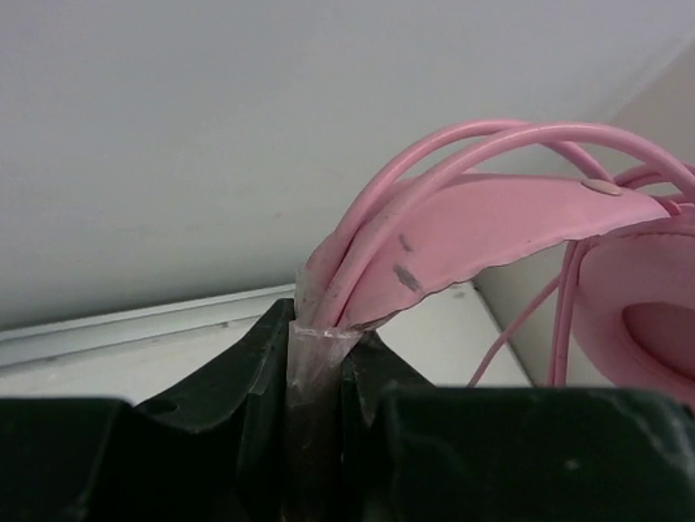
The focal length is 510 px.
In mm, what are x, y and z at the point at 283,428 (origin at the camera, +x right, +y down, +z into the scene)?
(-13, 34, 105)

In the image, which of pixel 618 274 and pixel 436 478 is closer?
pixel 436 478

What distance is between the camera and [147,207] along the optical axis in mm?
515

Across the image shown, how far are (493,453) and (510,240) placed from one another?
100 millimetres

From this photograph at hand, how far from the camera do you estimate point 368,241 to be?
0.120 meters

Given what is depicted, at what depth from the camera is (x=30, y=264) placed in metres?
0.512

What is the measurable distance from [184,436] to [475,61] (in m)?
0.556

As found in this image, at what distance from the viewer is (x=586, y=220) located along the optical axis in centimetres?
13.2

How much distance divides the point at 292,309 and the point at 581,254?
0.116m

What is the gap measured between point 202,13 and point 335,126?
201mm

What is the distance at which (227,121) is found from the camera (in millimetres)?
456

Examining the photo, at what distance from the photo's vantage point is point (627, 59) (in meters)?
0.659

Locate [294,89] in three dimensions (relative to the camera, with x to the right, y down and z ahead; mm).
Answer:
(-48, -156, 457)

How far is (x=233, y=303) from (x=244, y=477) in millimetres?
671

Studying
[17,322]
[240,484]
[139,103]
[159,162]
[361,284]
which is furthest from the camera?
[17,322]

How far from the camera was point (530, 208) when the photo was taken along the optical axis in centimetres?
13.2

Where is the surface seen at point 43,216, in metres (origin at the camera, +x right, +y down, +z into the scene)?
(-0.283, -0.041, 0.462)

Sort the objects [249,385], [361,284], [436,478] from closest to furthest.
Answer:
[436,478]
[249,385]
[361,284]

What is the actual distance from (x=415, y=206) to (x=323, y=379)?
4.8 cm

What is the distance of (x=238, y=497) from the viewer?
0.211 ft

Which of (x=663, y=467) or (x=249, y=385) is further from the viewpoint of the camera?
(x=249, y=385)

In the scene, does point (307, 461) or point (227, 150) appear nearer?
point (307, 461)

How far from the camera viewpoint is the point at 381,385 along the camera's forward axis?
0.084 meters
